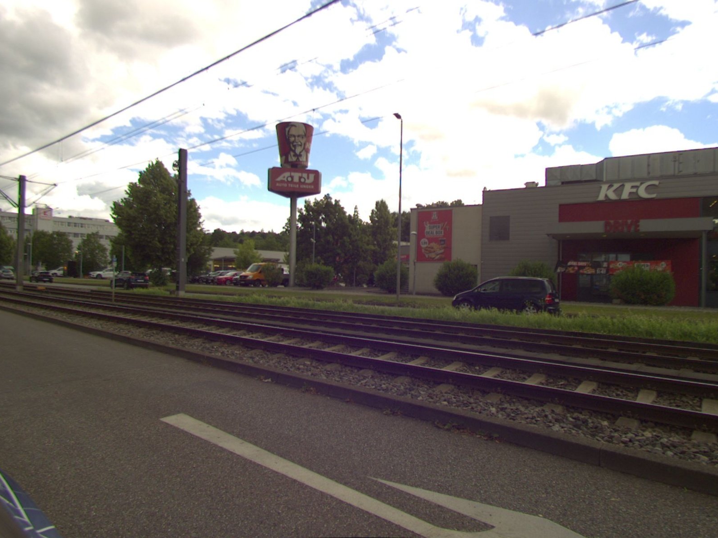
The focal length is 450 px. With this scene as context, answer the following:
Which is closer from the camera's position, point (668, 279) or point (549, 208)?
point (668, 279)

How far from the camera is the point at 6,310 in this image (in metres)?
17.1

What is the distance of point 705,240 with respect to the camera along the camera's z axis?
87.8 feet

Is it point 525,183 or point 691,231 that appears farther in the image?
point 525,183

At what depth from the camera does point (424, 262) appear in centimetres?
3604

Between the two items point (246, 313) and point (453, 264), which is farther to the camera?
point (453, 264)

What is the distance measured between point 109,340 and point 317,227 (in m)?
31.6

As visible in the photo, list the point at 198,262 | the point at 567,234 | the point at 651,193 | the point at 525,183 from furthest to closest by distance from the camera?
1. the point at 198,262
2. the point at 525,183
3. the point at 651,193
4. the point at 567,234

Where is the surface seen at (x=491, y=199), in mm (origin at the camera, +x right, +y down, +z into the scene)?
(9913, -5025, 33269)

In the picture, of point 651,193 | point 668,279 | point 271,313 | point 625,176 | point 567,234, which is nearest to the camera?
point 271,313

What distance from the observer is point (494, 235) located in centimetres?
3310

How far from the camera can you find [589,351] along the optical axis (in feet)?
26.0

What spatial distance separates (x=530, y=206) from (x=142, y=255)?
34.7 m

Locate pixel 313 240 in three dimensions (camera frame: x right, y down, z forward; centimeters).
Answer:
(-380, -233, 3785)

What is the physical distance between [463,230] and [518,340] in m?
25.0

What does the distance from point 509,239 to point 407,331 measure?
2287 cm

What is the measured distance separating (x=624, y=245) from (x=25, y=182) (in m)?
39.4

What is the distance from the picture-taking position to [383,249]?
5442 centimetres

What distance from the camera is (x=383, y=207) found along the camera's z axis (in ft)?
172

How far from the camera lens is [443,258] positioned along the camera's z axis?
3513 cm

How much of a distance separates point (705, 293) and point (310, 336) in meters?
27.6

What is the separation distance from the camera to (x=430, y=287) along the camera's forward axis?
35.7 metres

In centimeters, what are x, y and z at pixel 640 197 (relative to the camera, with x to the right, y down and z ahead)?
(1793, -441, 2831)
